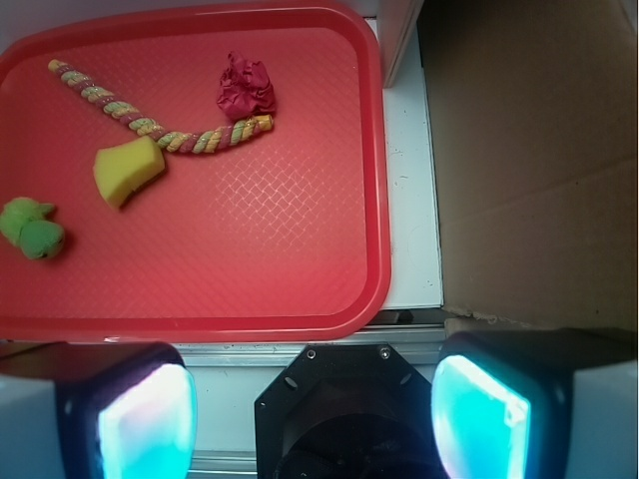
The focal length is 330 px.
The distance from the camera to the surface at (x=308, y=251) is 284 mm.
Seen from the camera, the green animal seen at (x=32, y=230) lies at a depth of 260 mm.
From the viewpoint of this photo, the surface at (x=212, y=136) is 281 mm away.
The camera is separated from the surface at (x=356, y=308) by 277 mm.
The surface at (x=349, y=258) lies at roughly 283 mm from the camera.
